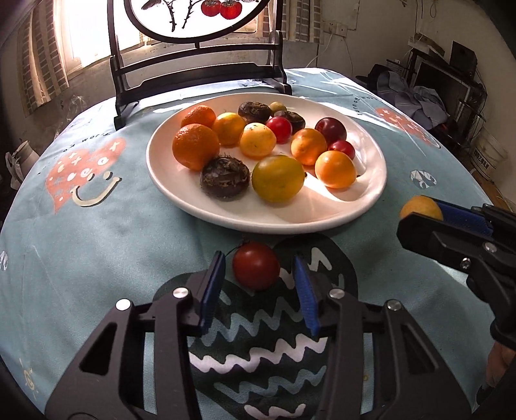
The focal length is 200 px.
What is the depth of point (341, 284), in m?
0.12
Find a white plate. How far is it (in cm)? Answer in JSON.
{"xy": [318, 209], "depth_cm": 16.1}
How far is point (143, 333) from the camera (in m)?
0.06
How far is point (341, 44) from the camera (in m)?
0.82
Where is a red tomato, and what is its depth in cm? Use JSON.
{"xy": [255, 263], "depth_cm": 11.3}
